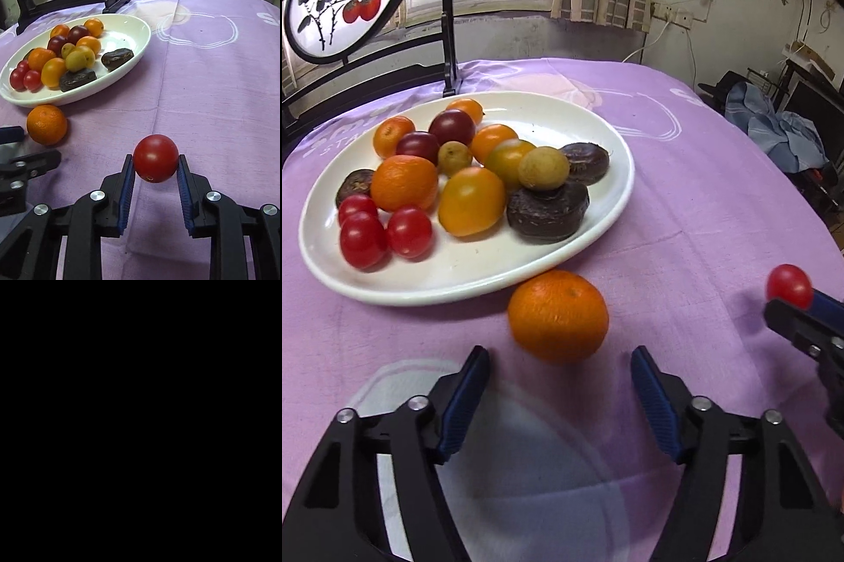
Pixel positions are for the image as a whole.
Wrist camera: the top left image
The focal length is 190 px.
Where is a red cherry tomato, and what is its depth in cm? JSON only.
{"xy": [156, 163], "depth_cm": 10.5}
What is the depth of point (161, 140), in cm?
11.4
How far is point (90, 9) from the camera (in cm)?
45.6
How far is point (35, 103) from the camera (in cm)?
17.1
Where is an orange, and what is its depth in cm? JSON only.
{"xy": [46, 124], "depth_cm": 15.8}
